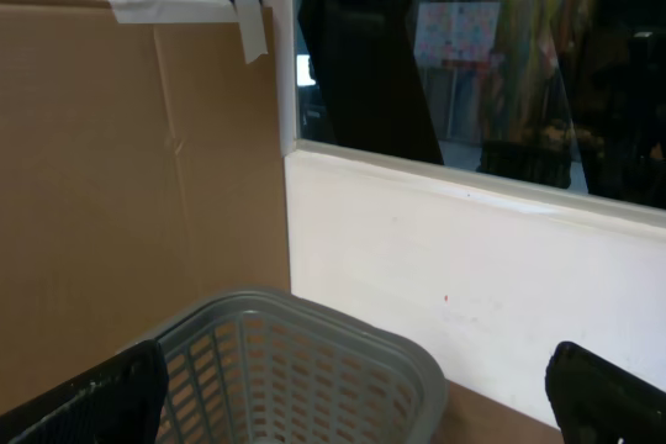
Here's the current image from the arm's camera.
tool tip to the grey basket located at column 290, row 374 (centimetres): 44.6
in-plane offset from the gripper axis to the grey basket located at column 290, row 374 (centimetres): 8.0 left / 32.2 down
